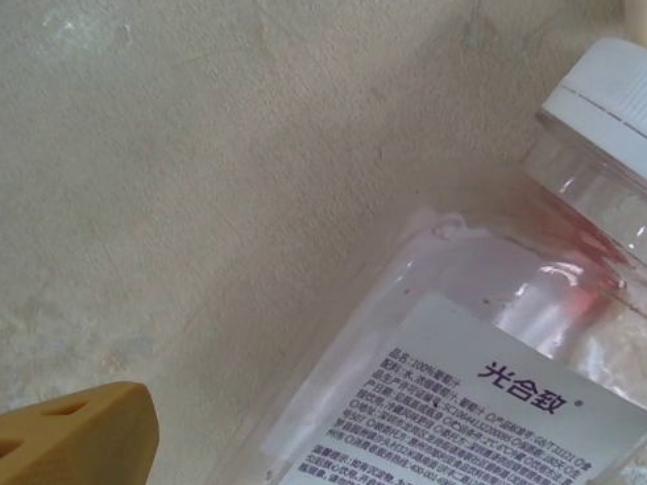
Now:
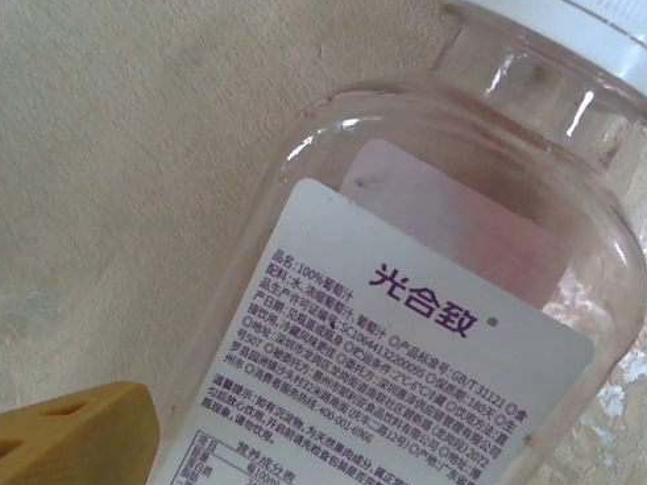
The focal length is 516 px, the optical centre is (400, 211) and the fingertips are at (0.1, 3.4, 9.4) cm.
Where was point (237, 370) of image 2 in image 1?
[337, 441]
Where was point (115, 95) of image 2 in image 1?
[211, 181]
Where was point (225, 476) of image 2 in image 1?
out of view
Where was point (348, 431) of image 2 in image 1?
[434, 481]
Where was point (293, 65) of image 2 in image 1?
[357, 164]
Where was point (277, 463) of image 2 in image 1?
out of view
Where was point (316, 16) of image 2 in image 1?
[379, 125]
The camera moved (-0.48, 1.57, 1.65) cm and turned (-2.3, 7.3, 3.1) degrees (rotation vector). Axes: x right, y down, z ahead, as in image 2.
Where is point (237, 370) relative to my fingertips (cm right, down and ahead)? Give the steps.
Same point in image 1: (337, 441)
Lens distortion: small
Without the rotation = (337, 441) rotated by (2.3, -7.3, -3.1) degrees = (283, 426)
Parallax in y = 426 - 370 = 56 px
Pixels from centre = 426 - 211 = 215 px
Depth = (focal length * move down - pixels from centre * move ahead) / parallax = (516 * 1.57 - 215 * 1.65) / 56 = (810.12 - 354.75) / 56 = 455.37 / 56 = 8.1 cm
Right of the camera = (x - centre x) * depth / focal length = (237 - 400) * 8.1 / 516 = -2.6 cm
Down from the camera = (y - centre y) * depth / focal length = (370 - 211) * 8.1 / 516 = 2.5 cm
From the fingertips = (right, down, depth) - fingertips = (-2.6, 2.5, 8.1) - (0.1, 3.4, 9.4) = (-2.7, -0.9, -1.3) cm
Between the fingers? maybe
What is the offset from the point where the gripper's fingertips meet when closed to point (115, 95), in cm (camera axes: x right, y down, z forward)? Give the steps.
Same point in image 1: (211, 181)
Lens distortion: small
Without the rotation = (211, 181) rotated by (2.3, -7.3, -3.1) degrees = (130, 171)
Parallax in y = 171 - 95 = 76 px
Pixels from centre = 171 - 211 = -40 px
Depth = (focal length * move down - pixels from centre * move ahead) / parallax = (516 * 1.57 - (-40) * 1.65) / 76 = (810.12 - (-66)) / 76 = 876.12 / 76 = 11.5 cm
Right of the camera = (x - centre x) * depth / focal length = (115 - 400) * 11.5 / 516 = -6.4 cm
Down from the camera = (y - centre y) * depth / focal length = (95 - 211) * 11.5 / 516 = -2.6 cm
From the fingertips = (right, down, depth) - fingertips = (-6.4, -2.6, 11.5) - (0.1, 3.4, 9.4) = (-6.5, -6.0, 2.1) cm
Between the fingers? no
